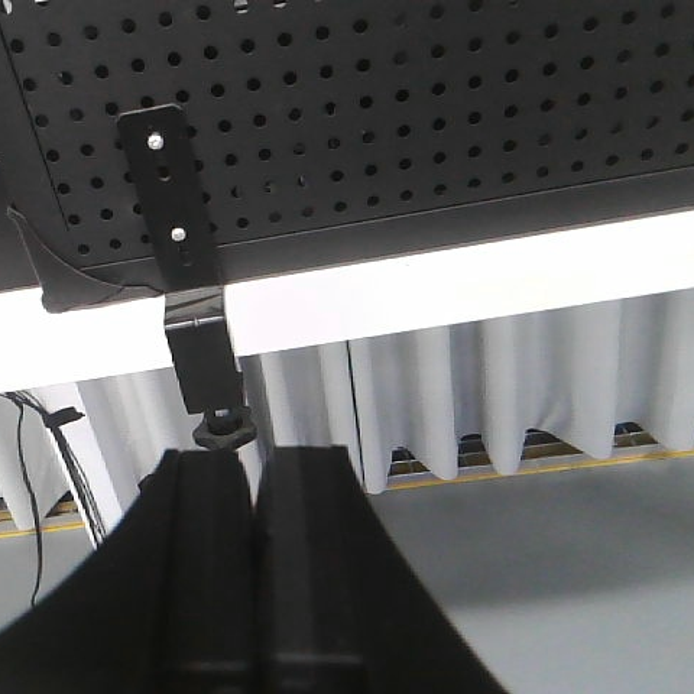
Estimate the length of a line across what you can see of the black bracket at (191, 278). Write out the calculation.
Real size ≈ 2.8 cm
Endpoints: (166, 284), (220, 272)
Apparent size = √((220 - 166)² + (284 - 272)²) = 55 px
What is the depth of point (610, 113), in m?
0.323
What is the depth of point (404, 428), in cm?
135.5
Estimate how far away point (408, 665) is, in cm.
6.6
